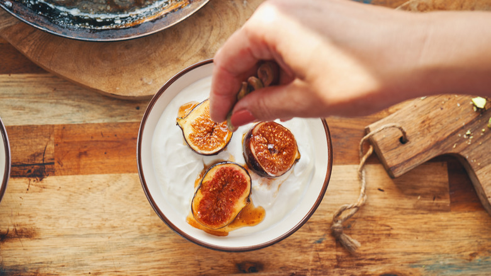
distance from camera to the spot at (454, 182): 35.1 centimetres.
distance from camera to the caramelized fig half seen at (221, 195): 30.5 centimetres.
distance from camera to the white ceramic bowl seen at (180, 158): 30.8 centimetres.
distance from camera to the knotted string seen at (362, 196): 33.3 centimetres.
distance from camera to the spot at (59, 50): 31.9 centimetres.
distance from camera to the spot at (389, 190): 34.4 centimetres.
